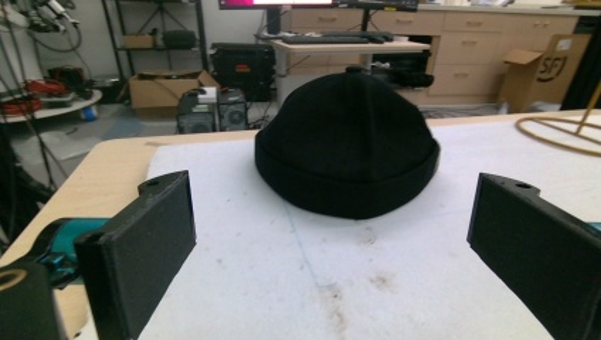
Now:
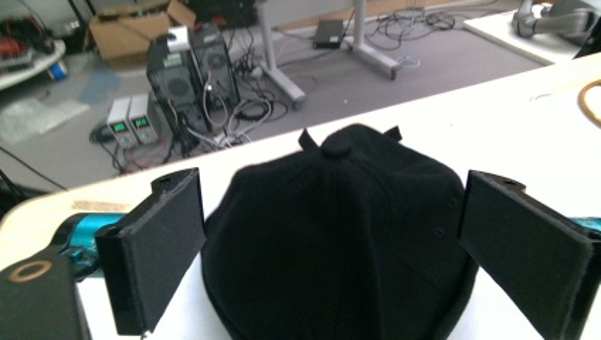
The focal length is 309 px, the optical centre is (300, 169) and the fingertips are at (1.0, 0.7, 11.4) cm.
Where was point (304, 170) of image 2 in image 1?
[334, 77]
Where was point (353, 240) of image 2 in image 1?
[360, 110]
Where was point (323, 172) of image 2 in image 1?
[346, 76]
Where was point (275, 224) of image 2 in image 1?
[313, 105]
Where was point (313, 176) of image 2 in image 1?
[340, 79]
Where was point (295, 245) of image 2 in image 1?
[324, 115]
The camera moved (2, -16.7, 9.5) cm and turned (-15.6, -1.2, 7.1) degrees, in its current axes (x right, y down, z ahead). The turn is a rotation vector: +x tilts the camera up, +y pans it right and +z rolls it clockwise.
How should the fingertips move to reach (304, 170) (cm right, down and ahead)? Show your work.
Same point in image 1: (334, 77)
Lens distortion: small
With the camera's turn undone = (334, 77) rotated by (15.6, 1.2, -7.1) degrees = (327, -30)
Shift in y = -30 − 170 = -200 px
Pixels from centre = -30 − 169 = -199 px
Depth = (focal length × move down − pixels from centre × move ahead) ÷ shift = (309 × (-16.7) − (-199) × 9.5) ÷ (-200) = (-5160.3 − (-1890.5)) ÷ (-200) = -3269.8 ÷ (-200) = 16.3 cm
Right of the camera = (x − centre x) × depth ÷ focal length = (304 − 300) × 16.3 ÷ 309 = 0.2 cm
Down from the camera = (y − centre y) × depth ÷ focal length = (170 − 169) × 16.3 ÷ 309 = 0.1 cm
Offset = (right, down, depth) − fingertips = (0.2, 0.1, 16.3) − (1.0, 0.7, 11.4) = (-0.8, -0.6, 4.9) cm
Between the fingers? no
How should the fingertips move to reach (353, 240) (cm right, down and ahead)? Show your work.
Same point in image 1: (360, 110)
Lens distortion: small
With the camera's turn undone = (360, 110) rotated by (15.6, 1.2, -7.1) degrees = (359, 7)
Shift in y = 7 − 240 = -233 px
Pixels from centre = 7 − 169 = -162 px
Depth = (focal length × move down − pixels from centre × move ahead) ÷ shift = (309 × (-16.7) − (-162) × 9.5) ÷ (-233) = (-5160.3 − (-1539)) ÷ (-233) = -3621.3 ÷ (-233) = 15.5 cm
Right of the camera = (x − centre x) × depth ÷ focal length = (353 − 300) × 15.5 ÷ 309 = 2.7 cm
Down from the camera = (y − centre y) × depth ÷ focal length = (240 − 169) × 15.5 ÷ 309 = 3.6 cm
Offset = (right, down, depth) − fingertips = (2.7, 3.6, 15.5) − (1.0, 0.7, 11.4) = (1.7, 2.9, 4.1) cm
Between the fingers? no
